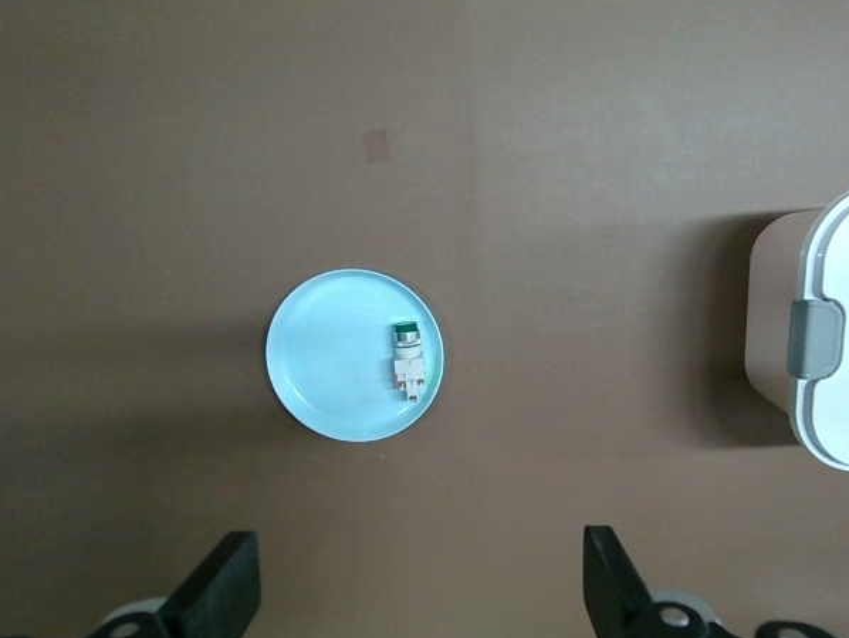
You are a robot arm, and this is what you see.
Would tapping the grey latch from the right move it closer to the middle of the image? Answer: yes
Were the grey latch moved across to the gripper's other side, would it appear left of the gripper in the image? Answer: yes
